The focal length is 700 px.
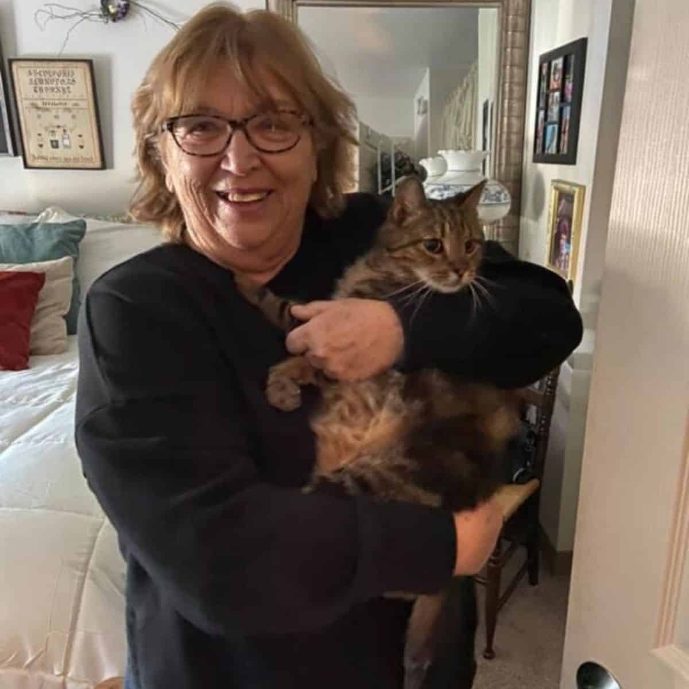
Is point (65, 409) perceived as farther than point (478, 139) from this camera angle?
No

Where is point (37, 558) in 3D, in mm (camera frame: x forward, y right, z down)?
(1314, -575, 400)

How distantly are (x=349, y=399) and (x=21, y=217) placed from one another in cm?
249

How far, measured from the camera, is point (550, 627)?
2.20m

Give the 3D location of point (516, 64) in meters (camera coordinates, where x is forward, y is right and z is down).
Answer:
(2.72, 0.67, -1.08)

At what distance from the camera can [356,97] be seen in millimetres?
2803

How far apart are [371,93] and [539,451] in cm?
155

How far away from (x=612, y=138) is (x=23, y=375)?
197cm

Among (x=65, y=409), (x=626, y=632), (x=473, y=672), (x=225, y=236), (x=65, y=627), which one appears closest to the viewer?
(x=626, y=632)

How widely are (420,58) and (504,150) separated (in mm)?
491

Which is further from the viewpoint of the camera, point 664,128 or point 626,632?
point 626,632

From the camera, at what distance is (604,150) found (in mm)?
2047

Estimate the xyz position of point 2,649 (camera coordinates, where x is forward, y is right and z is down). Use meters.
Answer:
(1.25, -0.61, 0.54)

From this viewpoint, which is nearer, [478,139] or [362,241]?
[362,241]

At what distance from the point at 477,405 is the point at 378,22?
2.28m

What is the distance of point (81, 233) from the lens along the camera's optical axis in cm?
281

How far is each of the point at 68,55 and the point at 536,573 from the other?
9.00ft

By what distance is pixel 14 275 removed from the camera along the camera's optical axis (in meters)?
2.52

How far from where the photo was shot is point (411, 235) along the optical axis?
1116 millimetres

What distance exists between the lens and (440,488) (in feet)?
2.65

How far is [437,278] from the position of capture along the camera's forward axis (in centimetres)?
106

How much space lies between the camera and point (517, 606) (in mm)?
2293

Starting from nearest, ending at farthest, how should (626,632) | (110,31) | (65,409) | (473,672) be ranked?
(626,632) < (473,672) < (65,409) < (110,31)
